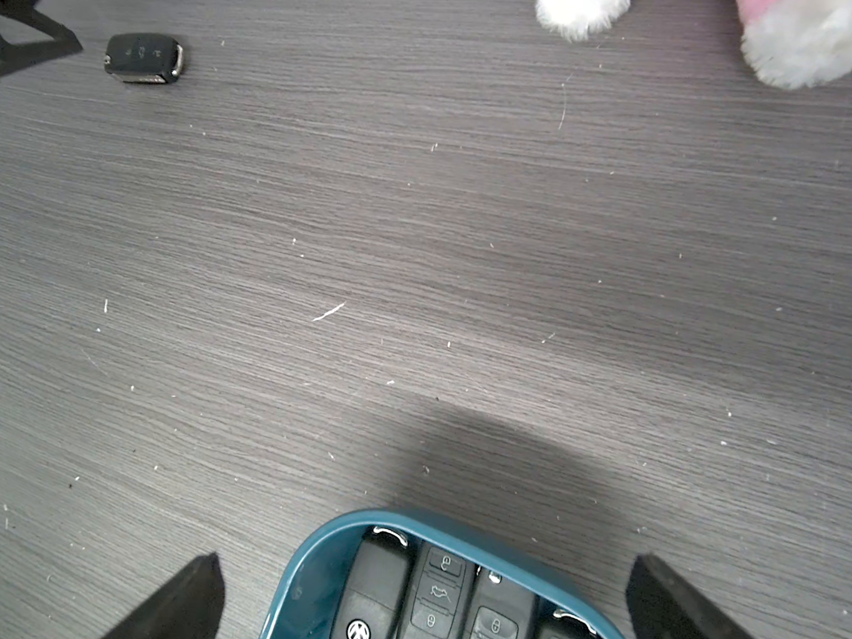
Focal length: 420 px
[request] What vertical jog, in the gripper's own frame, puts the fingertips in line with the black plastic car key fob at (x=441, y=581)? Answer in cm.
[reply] In gripper coordinates, the vertical correction needed to align with the black plastic car key fob at (x=441, y=581) is 11.2 centimetres down.
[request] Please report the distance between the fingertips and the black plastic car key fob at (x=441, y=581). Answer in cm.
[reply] The Euclidean distance from the gripper fingertips to the black plastic car key fob at (x=441, y=581) is 13.5 centimetres.
